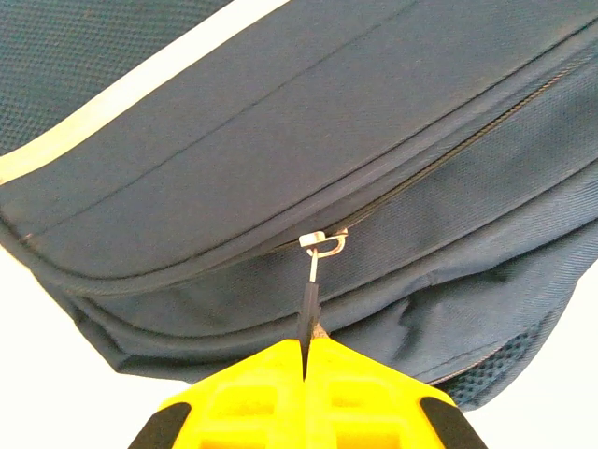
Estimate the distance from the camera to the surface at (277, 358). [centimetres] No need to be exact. 8 cm
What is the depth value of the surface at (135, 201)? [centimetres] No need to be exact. 12 cm
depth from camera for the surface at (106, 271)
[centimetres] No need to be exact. 12 cm
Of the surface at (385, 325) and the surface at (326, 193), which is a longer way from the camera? The surface at (385, 325)
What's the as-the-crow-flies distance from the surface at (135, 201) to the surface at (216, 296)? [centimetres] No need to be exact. 4 cm
